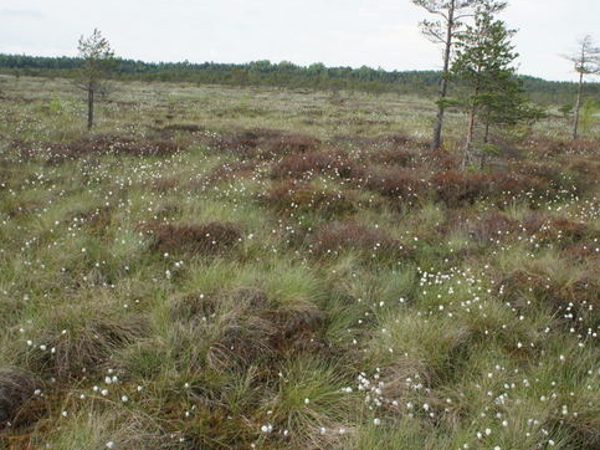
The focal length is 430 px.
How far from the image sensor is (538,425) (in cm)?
305

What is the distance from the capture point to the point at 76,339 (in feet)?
13.8

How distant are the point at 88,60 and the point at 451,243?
62.2 feet

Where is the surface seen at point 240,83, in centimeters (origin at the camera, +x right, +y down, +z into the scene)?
(-1037, -2521, 7831)

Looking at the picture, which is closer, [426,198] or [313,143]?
[426,198]

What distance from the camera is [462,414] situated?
11.3 feet

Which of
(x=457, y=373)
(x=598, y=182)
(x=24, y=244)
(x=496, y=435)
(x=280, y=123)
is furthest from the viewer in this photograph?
(x=280, y=123)

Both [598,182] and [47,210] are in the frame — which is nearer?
[47,210]

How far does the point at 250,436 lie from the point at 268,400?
0.34 m

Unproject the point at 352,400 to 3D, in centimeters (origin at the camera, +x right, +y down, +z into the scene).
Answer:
(45, 148, 358)

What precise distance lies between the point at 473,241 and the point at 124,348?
559 centimetres

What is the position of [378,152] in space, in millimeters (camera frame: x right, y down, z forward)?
(2756, -2534, 14736)

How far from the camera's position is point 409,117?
3521 centimetres

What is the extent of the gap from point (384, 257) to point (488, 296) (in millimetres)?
1768

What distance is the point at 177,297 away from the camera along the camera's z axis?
484 cm

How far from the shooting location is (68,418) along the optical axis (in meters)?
3.43

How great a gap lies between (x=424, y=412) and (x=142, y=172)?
998 centimetres

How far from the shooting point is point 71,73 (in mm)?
20509

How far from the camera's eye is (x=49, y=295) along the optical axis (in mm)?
4987

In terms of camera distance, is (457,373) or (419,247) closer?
(457,373)

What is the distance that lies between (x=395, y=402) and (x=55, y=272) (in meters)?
4.38

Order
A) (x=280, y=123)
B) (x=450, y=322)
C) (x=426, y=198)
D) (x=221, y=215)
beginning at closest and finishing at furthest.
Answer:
1. (x=450, y=322)
2. (x=221, y=215)
3. (x=426, y=198)
4. (x=280, y=123)

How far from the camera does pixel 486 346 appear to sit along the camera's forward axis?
13.7 ft
